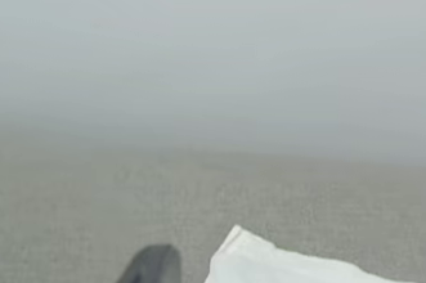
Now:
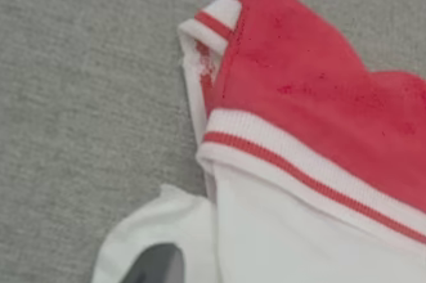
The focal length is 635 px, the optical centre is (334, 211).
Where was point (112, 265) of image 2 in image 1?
out of view
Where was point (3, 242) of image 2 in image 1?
out of view
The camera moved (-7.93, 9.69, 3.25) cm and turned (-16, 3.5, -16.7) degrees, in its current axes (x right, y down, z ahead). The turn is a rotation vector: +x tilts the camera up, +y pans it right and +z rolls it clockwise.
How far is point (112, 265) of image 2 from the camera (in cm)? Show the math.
Match in image 1: out of view, so can't triangulate
Estimated depth: about 15.8 cm
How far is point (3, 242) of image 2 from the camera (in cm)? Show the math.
Match in image 1: out of view, so can't triangulate
Estimated depth: about 15.3 cm
